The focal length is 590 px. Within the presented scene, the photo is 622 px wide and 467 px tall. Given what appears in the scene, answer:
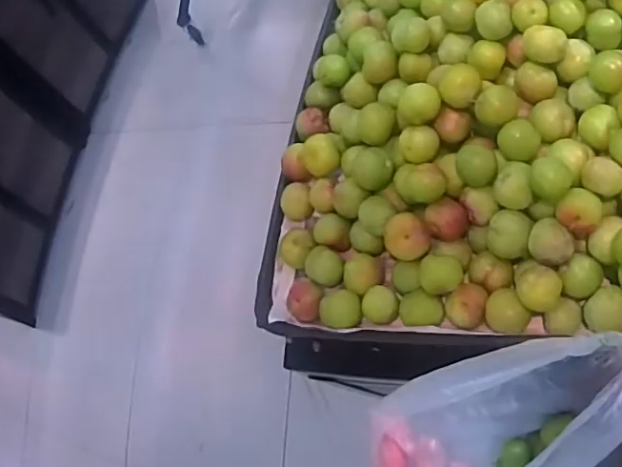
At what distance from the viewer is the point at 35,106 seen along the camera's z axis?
6.465ft

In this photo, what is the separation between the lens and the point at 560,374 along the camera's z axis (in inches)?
17.57

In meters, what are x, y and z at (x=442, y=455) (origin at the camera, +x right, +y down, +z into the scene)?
(0.065, 0.125, 0.309)

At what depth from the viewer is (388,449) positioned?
1.026 ft

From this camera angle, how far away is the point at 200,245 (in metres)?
1.765

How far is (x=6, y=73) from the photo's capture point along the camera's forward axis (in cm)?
189.0

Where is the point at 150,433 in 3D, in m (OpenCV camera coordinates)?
(-0.530, 0.592, 1.678)

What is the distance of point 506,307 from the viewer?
479 millimetres

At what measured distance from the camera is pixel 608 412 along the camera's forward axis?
39.2cm

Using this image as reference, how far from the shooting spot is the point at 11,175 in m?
1.930

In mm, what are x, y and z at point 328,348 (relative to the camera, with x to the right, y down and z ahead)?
(14, 124, 640)

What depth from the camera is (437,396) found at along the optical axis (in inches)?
13.23
